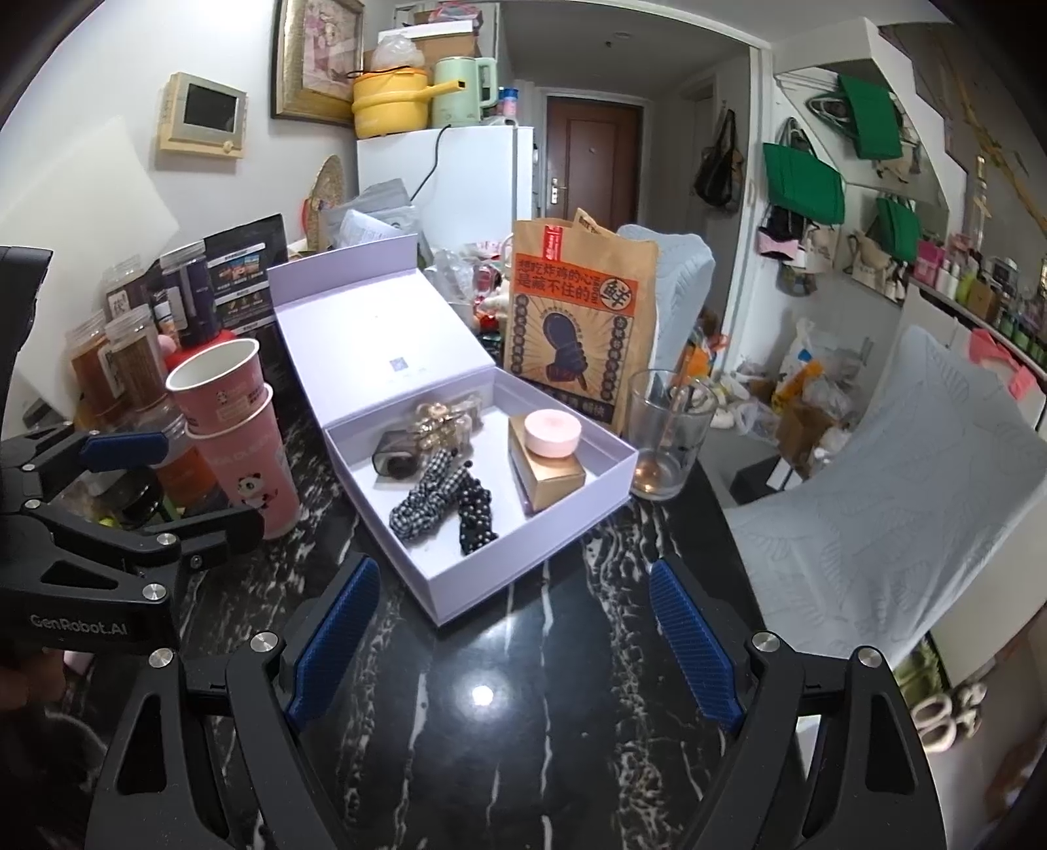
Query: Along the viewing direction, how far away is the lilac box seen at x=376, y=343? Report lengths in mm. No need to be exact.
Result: 451 millimetres from the camera.
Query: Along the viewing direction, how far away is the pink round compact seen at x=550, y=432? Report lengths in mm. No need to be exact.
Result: 341 millimetres from the camera.
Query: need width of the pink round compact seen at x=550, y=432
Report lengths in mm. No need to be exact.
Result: About 47 millimetres across.
